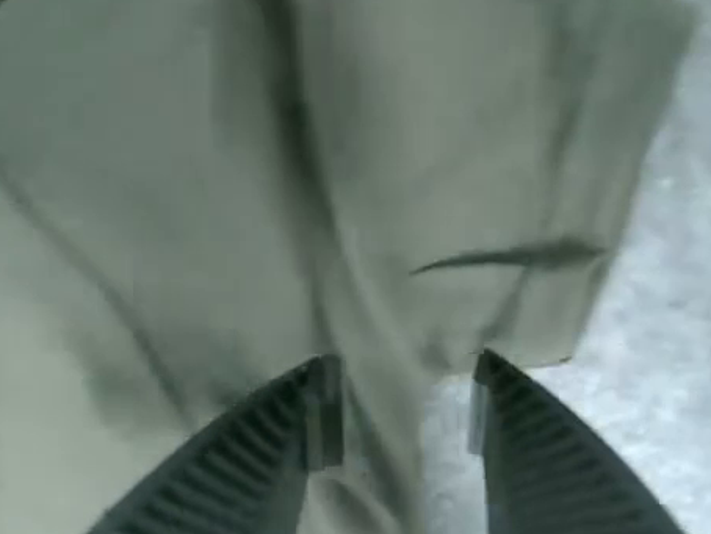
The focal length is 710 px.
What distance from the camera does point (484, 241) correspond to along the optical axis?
0.597 feet

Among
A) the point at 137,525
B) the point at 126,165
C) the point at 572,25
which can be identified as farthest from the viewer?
the point at 126,165

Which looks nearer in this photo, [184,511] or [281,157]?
[184,511]

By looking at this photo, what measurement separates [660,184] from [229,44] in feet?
0.36

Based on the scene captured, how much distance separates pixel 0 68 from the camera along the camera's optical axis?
0.18 meters

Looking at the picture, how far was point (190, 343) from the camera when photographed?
0.20 m

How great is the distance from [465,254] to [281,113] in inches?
2.33

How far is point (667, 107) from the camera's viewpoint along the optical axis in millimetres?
167

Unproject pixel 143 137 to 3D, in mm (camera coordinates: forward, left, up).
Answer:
(181, 54, 33)

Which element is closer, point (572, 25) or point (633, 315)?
point (572, 25)

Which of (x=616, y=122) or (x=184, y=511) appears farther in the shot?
(x=616, y=122)

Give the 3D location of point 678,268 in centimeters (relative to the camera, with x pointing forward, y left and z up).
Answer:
(17.9, -8.3, 0.0)

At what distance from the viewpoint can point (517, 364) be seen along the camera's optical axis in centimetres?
19.2

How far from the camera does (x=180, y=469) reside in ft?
0.33

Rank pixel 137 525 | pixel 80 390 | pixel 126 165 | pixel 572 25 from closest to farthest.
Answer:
pixel 137 525 → pixel 572 25 → pixel 126 165 → pixel 80 390

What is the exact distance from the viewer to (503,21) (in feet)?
0.54

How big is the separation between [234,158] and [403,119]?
0.04 m

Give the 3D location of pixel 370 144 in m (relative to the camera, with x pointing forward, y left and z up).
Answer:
(0.176, -0.004, 0.031)

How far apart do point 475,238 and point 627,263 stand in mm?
40

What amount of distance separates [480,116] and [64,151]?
10.5 centimetres

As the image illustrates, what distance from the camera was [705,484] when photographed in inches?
7.87

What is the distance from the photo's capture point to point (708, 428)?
0.19 metres

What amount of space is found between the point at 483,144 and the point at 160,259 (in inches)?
3.54
